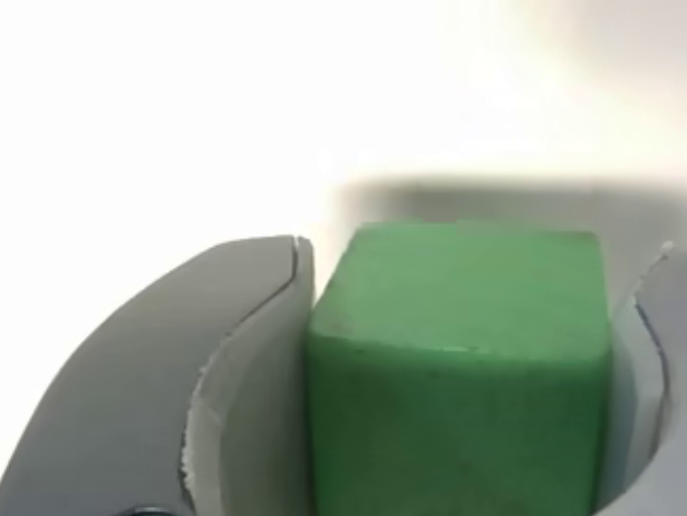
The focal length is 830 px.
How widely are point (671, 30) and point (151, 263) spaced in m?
0.127

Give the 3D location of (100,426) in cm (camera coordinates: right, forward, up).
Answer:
(-2.5, 8.2, -1.7)

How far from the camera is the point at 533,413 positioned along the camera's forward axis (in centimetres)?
10.5

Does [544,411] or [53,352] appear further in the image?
[53,352]

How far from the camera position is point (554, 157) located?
0.175 m

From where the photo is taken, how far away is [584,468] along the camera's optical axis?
0.106 metres

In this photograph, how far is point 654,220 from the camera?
177 millimetres

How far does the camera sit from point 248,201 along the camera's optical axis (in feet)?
0.637

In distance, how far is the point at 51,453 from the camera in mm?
79

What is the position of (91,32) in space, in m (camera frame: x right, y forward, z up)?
(-0.055, 0.183, 0.049)

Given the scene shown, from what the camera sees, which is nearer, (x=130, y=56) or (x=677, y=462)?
(x=677, y=462)

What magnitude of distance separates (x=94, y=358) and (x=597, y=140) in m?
0.119

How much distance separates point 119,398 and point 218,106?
0.111 meters

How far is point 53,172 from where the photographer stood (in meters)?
0.201

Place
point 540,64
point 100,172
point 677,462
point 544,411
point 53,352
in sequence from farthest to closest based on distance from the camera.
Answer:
point 53,352
point 100,172
point 540,64
point 544,411
point 677,462

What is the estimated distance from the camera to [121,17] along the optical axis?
18.0 centimetres

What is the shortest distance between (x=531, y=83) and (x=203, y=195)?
78 millimetres
